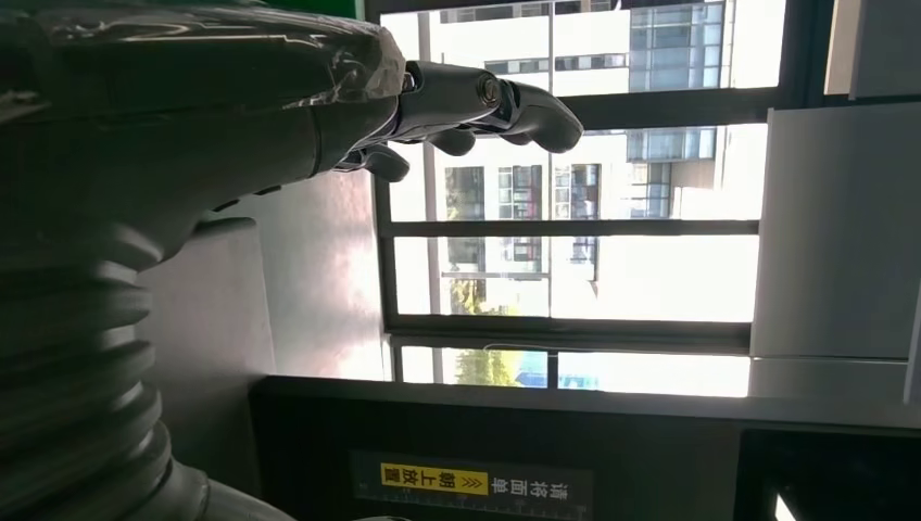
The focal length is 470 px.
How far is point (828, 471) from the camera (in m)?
0.287
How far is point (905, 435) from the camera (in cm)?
27.6
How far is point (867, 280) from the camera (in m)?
1.866
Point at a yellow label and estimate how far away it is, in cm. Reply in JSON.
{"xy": [407, 477], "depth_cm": 34.7}
